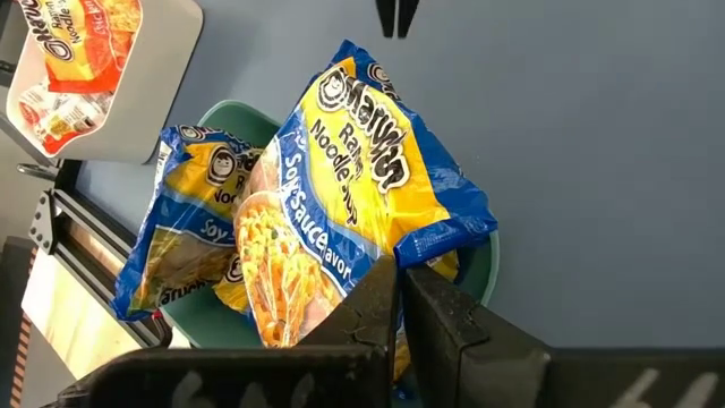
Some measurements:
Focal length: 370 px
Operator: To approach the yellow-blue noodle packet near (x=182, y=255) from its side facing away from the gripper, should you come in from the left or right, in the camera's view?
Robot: left
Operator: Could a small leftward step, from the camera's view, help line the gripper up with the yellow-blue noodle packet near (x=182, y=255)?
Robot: yes
